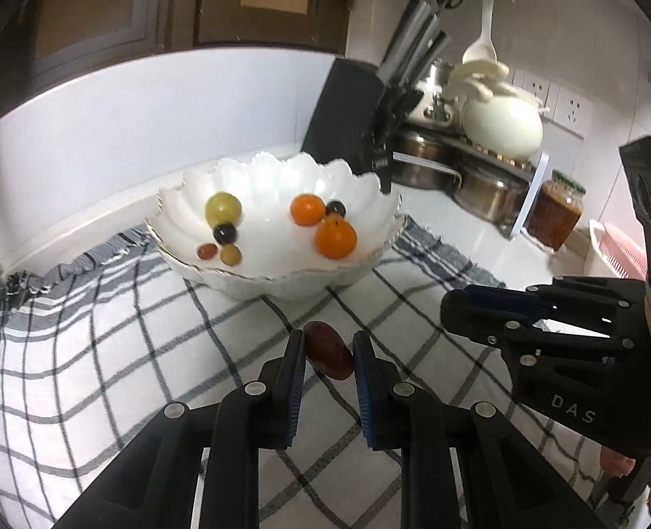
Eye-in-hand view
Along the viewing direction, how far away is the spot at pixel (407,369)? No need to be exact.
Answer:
Roughly 21 centimetres.
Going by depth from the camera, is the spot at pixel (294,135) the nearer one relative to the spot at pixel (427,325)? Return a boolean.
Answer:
False
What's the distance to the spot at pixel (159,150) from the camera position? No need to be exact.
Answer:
Roughly 32 centimetres.
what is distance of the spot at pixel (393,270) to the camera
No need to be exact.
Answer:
Roughly 31 centimetres.
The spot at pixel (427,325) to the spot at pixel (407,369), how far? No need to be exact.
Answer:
Roughly 6 centimetres.
